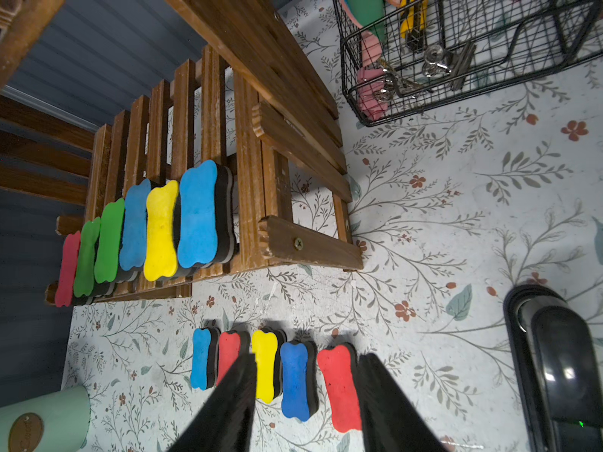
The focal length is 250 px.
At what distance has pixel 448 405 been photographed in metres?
0.228

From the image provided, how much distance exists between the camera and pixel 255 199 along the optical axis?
185 mm

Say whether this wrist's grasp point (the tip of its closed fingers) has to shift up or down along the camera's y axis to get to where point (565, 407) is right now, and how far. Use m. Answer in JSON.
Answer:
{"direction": "down", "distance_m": 0.054}

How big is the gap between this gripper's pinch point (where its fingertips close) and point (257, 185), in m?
0.124

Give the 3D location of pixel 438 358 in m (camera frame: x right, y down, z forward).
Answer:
(0.130, 0.116, 0.237)

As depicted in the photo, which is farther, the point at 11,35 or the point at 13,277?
the point at 13,277

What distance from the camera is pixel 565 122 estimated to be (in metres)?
0.219

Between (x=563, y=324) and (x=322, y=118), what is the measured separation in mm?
252

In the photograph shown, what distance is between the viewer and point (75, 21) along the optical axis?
17.90 inches

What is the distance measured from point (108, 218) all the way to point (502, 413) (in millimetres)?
386

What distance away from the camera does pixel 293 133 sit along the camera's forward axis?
0.201 m

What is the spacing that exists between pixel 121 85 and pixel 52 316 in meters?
0.530

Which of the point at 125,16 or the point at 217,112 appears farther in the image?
the point at 125,16

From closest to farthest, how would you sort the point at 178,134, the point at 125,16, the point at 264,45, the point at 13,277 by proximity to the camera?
the point at 264,45
the point at 178,134
the point at 125,16
the point at 13,277

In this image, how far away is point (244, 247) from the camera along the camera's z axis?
0.183 m

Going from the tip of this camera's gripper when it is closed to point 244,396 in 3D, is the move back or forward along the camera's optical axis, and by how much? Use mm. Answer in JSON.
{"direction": "back", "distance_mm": 17}

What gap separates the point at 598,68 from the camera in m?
0.214

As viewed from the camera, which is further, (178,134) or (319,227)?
(319,227)

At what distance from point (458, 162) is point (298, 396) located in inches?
11.32

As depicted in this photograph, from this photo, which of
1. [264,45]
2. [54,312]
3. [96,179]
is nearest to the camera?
[264,45]

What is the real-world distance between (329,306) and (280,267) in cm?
8.5

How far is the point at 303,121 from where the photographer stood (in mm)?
227

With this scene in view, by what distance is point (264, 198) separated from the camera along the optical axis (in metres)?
0.182

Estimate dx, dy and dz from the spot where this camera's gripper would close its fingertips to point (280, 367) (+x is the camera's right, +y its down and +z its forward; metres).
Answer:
(-0.028, 0.109, 0.212)

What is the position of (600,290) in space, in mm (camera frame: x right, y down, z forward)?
(233, 47, 192)

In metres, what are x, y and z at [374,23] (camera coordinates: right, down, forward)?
(0.074, -0.190, 0.249)

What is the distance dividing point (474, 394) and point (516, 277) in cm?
10.2
